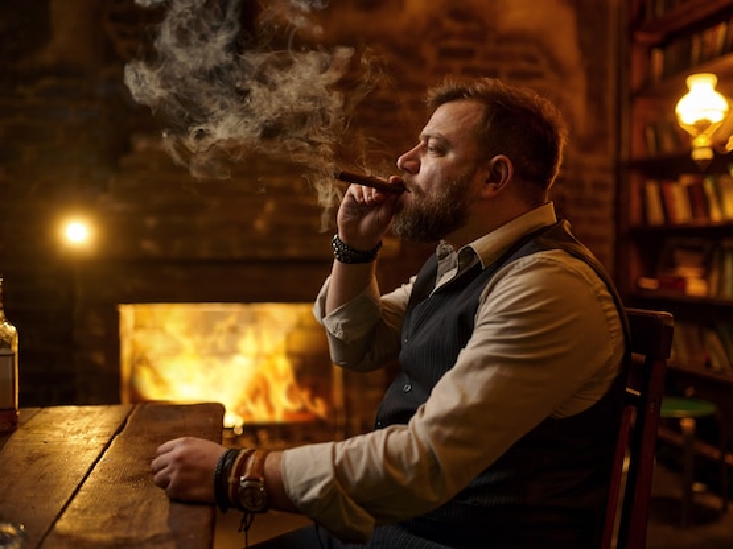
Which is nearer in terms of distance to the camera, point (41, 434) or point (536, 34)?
point (41, 434)

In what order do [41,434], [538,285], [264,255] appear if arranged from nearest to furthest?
[538,285]
[41,434]
[264,255]

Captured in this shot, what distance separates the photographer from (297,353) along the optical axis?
4129 millimetres

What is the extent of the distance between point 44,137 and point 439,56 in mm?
2045

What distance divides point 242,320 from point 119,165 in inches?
39.0

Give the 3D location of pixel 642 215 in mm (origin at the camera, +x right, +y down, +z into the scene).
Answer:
(1573, -335, 4454)

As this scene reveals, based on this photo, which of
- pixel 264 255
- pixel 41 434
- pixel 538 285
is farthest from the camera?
pixel 264 255

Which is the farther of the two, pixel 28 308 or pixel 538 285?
pixel 28 308

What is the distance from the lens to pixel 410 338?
159 centimetres

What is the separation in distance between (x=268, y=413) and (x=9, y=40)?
89.5 inches

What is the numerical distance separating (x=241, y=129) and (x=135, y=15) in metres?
0.77

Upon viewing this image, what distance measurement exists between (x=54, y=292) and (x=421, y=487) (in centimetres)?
323

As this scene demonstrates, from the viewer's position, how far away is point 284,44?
3.96m

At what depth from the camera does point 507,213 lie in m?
1.58

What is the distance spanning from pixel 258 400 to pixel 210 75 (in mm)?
1680

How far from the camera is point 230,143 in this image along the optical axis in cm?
388

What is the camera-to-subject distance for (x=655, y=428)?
1.35 meters

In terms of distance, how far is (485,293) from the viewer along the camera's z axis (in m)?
1.38

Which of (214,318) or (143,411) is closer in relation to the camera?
(143,411)

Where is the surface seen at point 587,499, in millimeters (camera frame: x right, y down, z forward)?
(374, 382, 1327)

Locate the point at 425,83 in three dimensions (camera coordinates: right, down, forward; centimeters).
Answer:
(31, -100, 409)

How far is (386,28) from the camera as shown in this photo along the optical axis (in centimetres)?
405

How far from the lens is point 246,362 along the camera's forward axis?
162 inches
